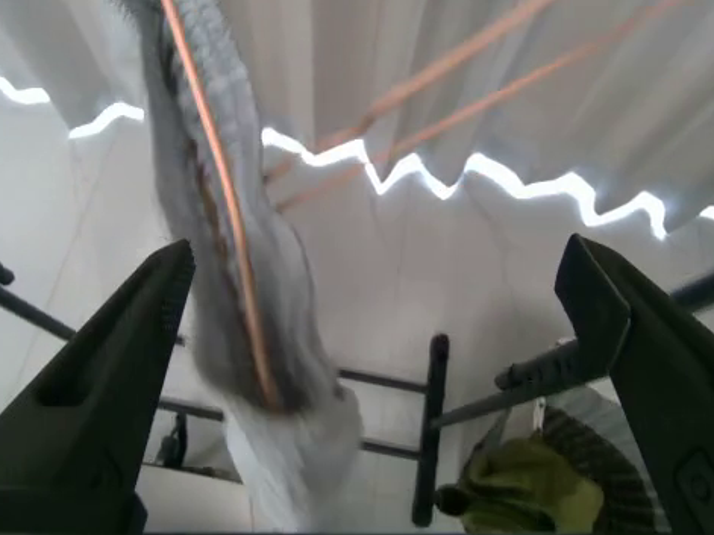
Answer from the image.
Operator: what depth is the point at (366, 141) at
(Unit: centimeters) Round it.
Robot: 125 cm
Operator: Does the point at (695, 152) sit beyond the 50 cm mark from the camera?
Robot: yes
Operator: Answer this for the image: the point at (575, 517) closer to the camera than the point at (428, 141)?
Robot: yes
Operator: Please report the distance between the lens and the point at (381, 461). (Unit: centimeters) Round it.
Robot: 104 cm
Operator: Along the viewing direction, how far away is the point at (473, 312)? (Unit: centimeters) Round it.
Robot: 119 cm
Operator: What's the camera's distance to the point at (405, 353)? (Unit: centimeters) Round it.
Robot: 114 cm
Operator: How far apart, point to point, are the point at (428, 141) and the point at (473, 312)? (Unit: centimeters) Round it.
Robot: 43 cm
